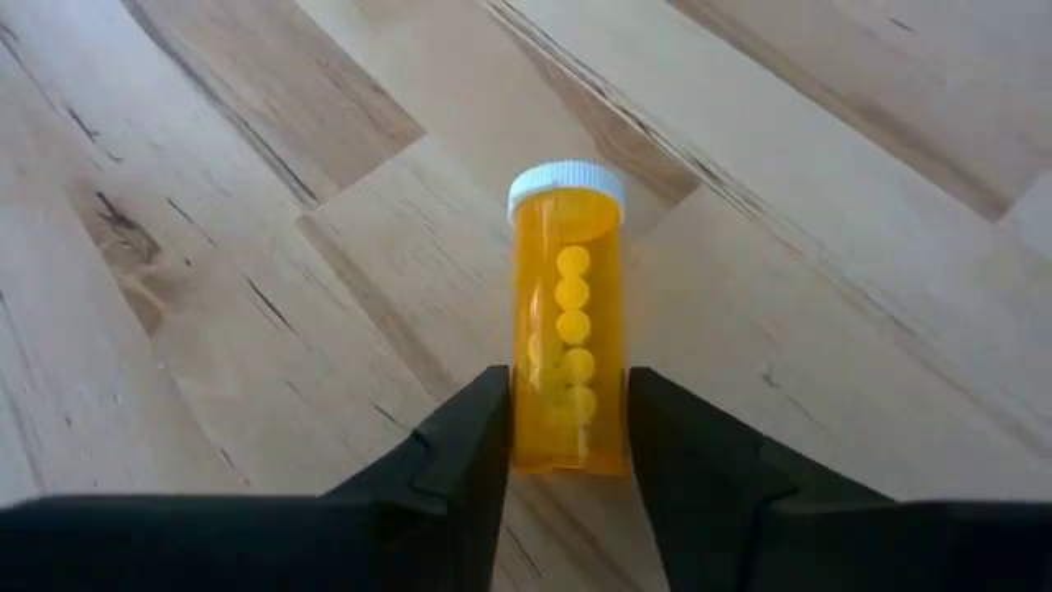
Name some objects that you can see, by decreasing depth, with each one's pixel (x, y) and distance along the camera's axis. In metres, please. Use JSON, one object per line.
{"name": "yellow pill", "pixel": [574, 260], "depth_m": 0.103}
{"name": "yellow pill", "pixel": [572, 293], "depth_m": 0.101}
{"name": "yellow pill", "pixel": [572, 328], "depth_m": 0.099}
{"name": "yellow pill", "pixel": [579, 364], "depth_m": 0.098}
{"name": "orange pill bottle", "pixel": [567, 385], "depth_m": 0.097}
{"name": "yellow pill", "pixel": [582, 398], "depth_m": 0.096}

